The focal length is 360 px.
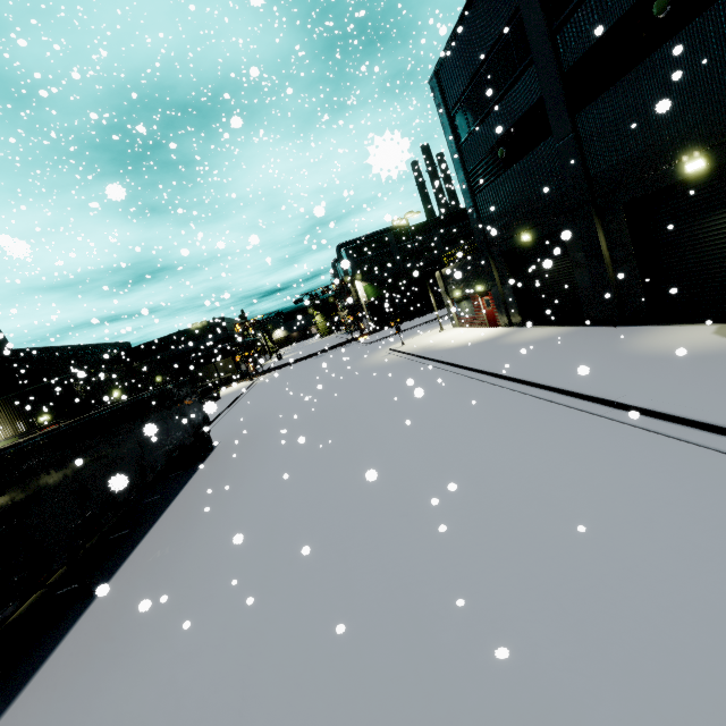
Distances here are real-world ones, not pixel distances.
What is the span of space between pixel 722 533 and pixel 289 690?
19.2ft

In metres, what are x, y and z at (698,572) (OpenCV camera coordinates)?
(3.94, 2.46, 4.27)

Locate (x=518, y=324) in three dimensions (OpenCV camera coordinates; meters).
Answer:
(9.18, -2.24, 21.36)

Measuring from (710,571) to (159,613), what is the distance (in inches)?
351

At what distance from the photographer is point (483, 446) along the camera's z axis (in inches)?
359

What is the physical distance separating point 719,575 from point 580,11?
15.8m

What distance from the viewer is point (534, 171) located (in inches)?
624

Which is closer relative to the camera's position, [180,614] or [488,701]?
[488,701]

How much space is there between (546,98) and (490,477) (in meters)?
14.4

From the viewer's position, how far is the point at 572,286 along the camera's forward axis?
54.6 feet

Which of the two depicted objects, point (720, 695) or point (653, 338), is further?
point (653, 338)

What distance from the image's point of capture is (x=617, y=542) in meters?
5.04

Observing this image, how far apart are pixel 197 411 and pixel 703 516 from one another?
19374 mm

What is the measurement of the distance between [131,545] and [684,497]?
43.8ft

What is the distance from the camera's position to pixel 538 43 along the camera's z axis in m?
13.2

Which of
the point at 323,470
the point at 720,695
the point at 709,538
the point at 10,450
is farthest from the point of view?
the point at 323,470

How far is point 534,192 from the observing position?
16281 mm

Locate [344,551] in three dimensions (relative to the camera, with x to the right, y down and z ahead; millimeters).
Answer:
(-359, 3626, 6969)

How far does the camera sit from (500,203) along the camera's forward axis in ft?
62.0

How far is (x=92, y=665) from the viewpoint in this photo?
6.36 m

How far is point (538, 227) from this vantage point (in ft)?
55.4

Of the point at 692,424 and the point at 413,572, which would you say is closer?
the point at 413,572

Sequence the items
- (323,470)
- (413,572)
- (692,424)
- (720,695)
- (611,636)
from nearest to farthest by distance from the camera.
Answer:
(720,695), (611,636), (413,572), (692,424), (323,470)
